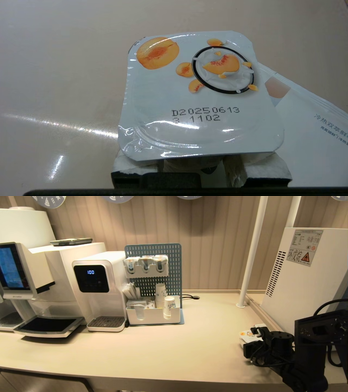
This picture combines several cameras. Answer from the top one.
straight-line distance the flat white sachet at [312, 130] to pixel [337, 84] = 5.4 centimetres.
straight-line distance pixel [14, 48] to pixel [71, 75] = 6.3 centimetres.
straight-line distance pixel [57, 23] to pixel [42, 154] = 12.3 centimetres.
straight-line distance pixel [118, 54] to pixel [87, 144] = 7.7 centimetres.
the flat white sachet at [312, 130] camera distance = 11.5 centimetres.
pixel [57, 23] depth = 16.8 centimetres.
